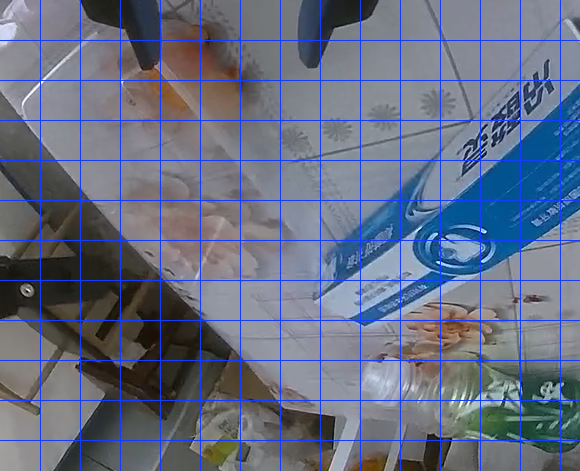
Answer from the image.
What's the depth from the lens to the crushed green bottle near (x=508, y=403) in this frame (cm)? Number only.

30.1

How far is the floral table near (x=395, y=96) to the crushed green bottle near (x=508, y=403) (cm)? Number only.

27.3

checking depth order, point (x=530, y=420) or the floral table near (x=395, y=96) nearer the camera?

floral table near (x=395, y=96)

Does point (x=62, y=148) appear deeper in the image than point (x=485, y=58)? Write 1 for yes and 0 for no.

1

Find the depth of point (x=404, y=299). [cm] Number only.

22.8

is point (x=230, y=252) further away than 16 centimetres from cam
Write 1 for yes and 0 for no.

1

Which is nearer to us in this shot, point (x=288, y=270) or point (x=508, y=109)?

point (x=508, y=109)

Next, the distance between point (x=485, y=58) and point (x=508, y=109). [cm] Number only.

2.1

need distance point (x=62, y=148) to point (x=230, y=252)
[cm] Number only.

14.7

